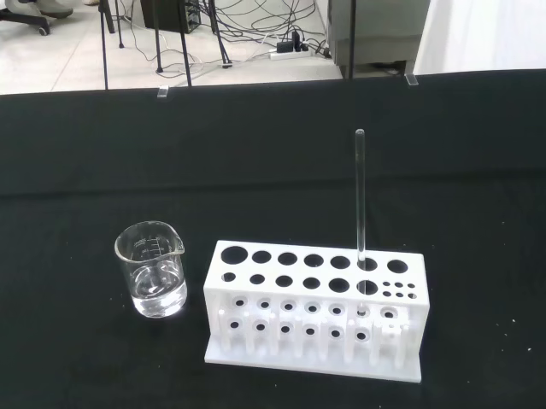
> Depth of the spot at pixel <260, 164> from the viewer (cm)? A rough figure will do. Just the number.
84
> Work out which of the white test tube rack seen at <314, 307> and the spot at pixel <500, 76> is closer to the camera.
white test tube rack seen at <314, 307>
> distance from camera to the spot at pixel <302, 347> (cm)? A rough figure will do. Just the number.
56
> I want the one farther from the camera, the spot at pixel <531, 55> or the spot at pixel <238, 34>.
spot at pixel <238, 34>
